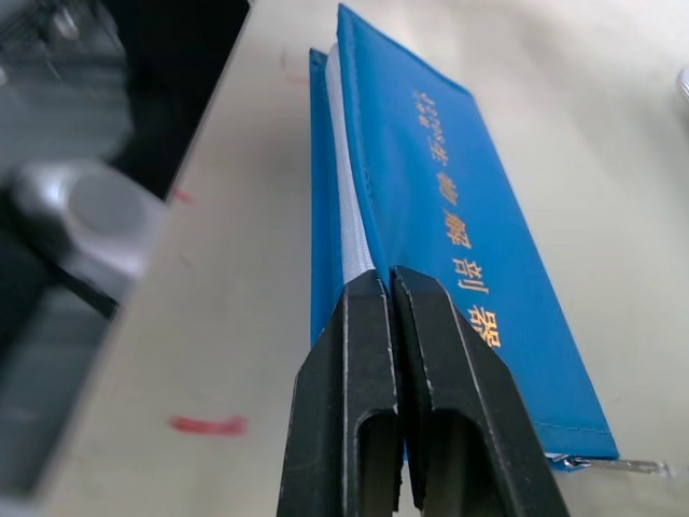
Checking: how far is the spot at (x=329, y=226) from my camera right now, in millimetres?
Approx. 135 mm.

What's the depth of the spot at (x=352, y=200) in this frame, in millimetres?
Approx. 116 mm.

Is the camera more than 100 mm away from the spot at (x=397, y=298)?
No.

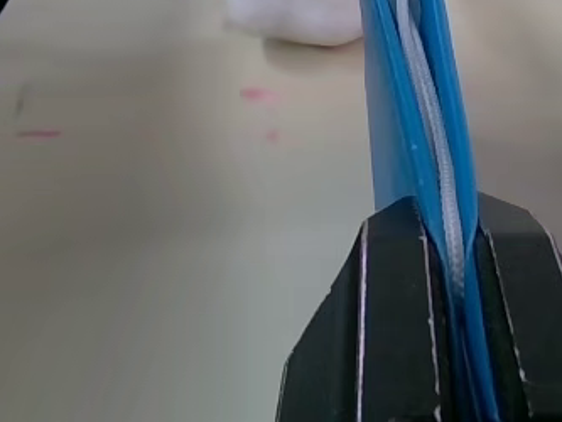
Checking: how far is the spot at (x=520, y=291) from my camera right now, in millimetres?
Approx. 65 mm.

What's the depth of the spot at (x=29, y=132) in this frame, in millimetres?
Approx. 264 mm.

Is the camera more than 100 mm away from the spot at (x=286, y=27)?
Yes.

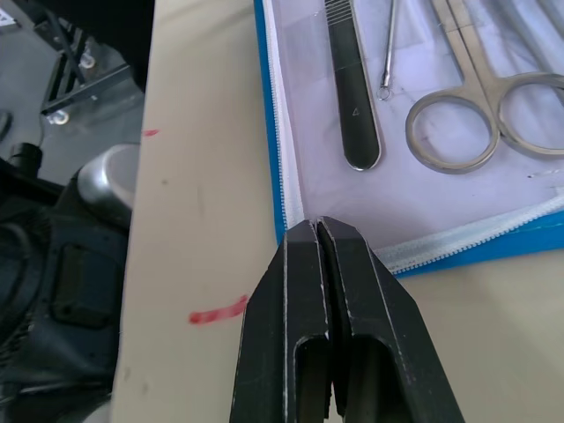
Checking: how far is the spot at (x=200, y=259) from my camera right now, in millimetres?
Approx. 120 mm.

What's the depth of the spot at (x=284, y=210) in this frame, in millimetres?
Approx. 110 mm.

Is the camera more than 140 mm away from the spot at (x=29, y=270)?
Yes.

